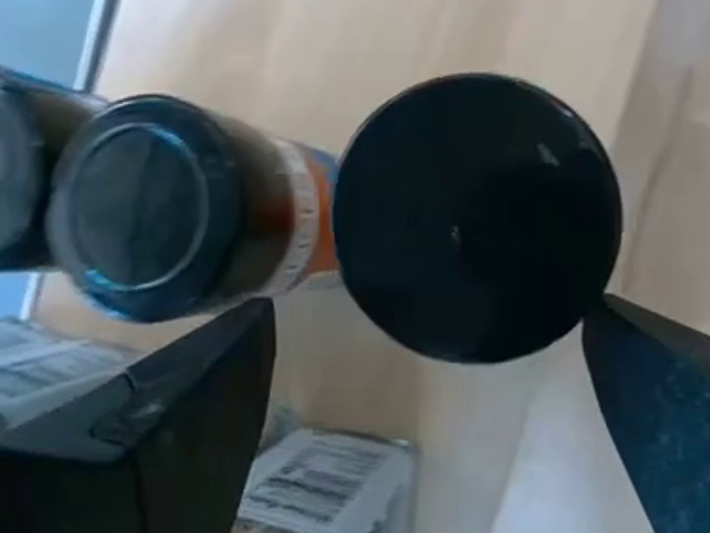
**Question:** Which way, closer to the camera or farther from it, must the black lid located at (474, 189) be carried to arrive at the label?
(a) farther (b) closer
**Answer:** (a) farther

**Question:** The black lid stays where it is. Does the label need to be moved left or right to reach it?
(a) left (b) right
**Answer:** (b) right

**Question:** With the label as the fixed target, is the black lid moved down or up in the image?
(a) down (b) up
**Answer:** (a) down

